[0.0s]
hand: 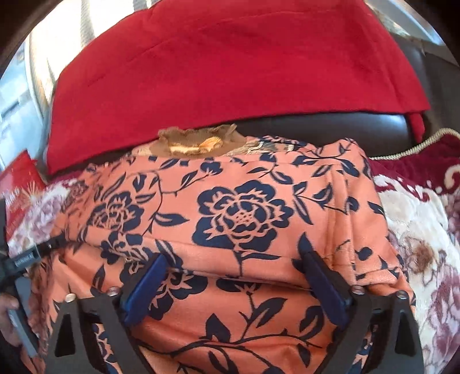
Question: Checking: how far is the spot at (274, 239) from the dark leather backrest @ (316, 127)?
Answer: approx. 22.1 cm

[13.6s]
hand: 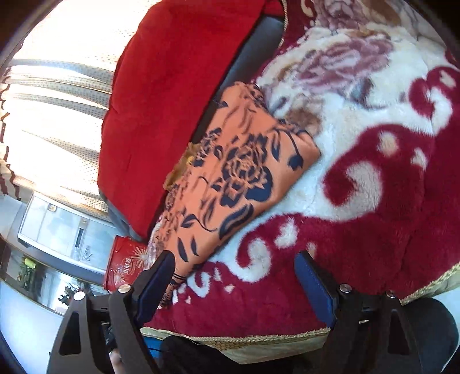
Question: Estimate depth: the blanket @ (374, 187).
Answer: approx. 8.7 cm

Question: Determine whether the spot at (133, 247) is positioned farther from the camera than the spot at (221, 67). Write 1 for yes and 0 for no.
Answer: 1

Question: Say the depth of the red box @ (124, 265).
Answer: approx. 70.7 cm

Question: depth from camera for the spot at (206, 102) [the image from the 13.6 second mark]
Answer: approx. 45.1 cm

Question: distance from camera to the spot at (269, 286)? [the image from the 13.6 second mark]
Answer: approx. 14.1 cm

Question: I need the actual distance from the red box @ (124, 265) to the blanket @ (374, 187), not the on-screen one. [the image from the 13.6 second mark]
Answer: approx. 94.2 cm

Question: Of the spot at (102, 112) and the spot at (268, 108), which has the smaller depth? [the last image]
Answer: the spot at (268, 108)

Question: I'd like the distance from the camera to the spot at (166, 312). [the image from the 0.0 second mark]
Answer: approx. 10.1 cm

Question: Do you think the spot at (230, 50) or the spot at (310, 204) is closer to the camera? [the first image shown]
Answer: the spot at (310, 204)

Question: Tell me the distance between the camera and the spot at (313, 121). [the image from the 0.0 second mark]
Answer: approx. 24.6 cm

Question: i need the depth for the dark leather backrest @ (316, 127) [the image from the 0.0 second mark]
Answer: approx. 24.7 cm

